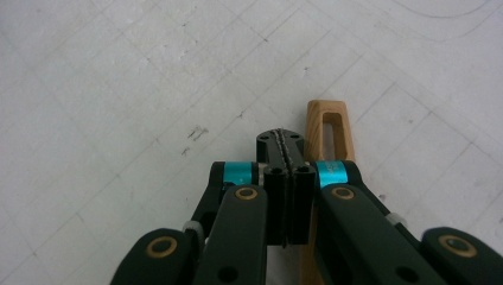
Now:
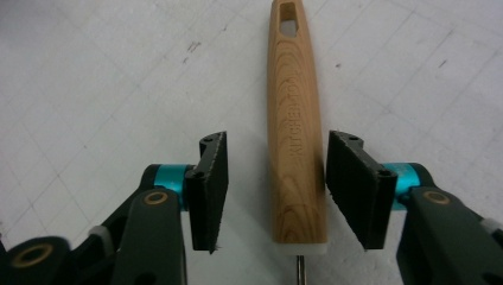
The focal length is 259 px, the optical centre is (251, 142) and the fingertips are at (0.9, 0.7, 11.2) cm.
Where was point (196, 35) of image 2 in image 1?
[201, 116]
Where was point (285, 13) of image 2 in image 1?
[324, 118]
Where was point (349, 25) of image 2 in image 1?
[398, 144]
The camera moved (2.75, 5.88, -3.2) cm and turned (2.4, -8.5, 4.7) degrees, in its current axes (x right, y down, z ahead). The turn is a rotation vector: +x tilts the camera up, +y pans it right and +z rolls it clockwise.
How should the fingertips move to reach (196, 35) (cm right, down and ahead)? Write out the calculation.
Same point in image 1: (201, 116)
Lens distortion: small
Without the rotation = (201, 116) rotated by (-2.4, 8.5, -4.7) degrees = (239, 130)
Disparity in y = 130 - 35 = 95 px
Pixels from centre = 130 - 142 = -12 px
Depth = (focal length × move down - pixels from centre × move ahead) / disparity = (259 × 5.88 - (-12) × (-3.2)) / 95 = (1522.92 - 38.4) / 95 = 1484.52 / 95 = 15.6 cm
Right of the camera = (x - centre x) × depth / focal length = (196 - 251) × 15.6 / 259 = -3.3 cm
Down from the camera = (y - centre y) × depth / focal length = (35 - 142) × 15.6 / 259 = -6.4 cm
Offset = (right, down, depth) - fingertips = (-3.3, -6.4, 15.6) - (0.9, 0.7, 11.2) = (-4.2, -7.1, 4.4) cm
Between the fingers? no
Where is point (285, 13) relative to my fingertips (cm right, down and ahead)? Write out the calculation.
Same point in image 1: (324, 118)
Lens distortion: small
Without the rotation = (324, 118) rotated by (-2.4, 8.5, -4.7) degrees = (365, 120)
Disparity in y = 120 - 13 = 107 px
Pixels from centre = 120 - 142 = -22 px
Depth = (focal length × move down - pixels from centre × move ahead) / disparity = (259 × 5.88 - (-22) × (-3.2)) / 107 = (1522.92 - 70.4) / 107 = 1452.52 / 107 = 13.6 cm
Right of the camera = (x - centre x) × depth / focal length = (285 - 251) × 13.6 / 259 = 1.8 cm
Down from the camera = (y - centre y) × depth / focal length = (13 - 142) × 13.6 / 259 = -6.8 cm
Offset = (right, down, depth) - fingertips = (1.8, -6.8, 13.6) - (0.9, 0.7, 11.2) = (0.9, -7.5, 2.4) cm
Between the fingers? no
